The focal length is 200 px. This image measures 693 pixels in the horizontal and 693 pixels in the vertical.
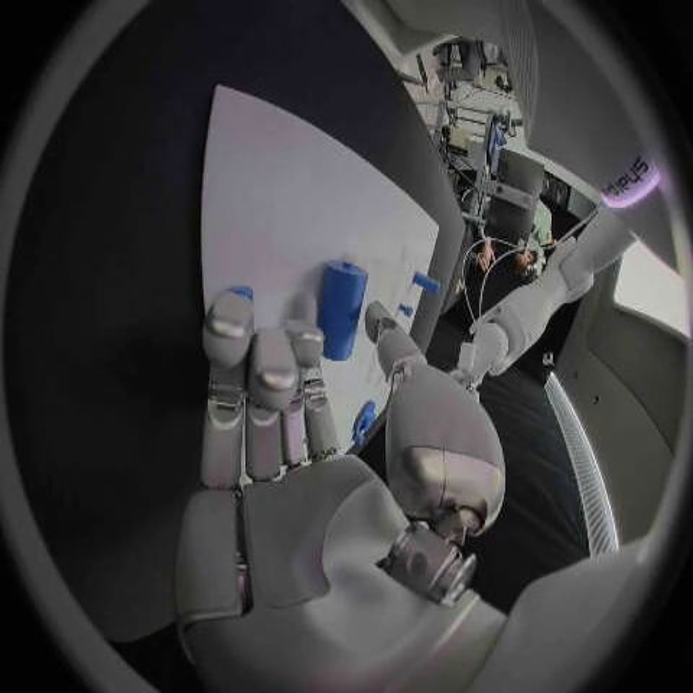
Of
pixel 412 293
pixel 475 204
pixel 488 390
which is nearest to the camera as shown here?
pixel 412 293

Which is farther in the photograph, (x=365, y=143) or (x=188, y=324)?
(x=365, y=143)

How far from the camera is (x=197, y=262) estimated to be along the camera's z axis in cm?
8.1

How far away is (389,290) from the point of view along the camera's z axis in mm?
241

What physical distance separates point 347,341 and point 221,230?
104mm

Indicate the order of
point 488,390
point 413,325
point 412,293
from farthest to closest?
point 488,390, point 413,325, point 412,293

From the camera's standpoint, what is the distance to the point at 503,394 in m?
1.598

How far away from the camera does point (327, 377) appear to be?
20.2 centimetres

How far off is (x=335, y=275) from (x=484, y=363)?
37.4 cm

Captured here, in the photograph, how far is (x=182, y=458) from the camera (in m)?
0.107

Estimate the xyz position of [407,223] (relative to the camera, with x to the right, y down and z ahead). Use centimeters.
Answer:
(8.4, -12.4, 22.0)

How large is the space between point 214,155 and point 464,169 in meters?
2.834

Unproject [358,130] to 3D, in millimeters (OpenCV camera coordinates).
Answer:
(13, -134, 115)

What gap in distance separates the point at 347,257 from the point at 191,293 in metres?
0.121

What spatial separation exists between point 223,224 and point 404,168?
7.74 inches

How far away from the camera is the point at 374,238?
0.589ft

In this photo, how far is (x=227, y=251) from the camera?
3.46 inches

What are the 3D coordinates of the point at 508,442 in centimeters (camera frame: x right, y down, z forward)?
(131.1, 61.2, 111.2)

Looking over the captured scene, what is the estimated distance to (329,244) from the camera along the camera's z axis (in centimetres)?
14.0

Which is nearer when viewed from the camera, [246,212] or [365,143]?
[246,212]

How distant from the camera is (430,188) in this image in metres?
0.242

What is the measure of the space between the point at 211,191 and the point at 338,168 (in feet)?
0.291
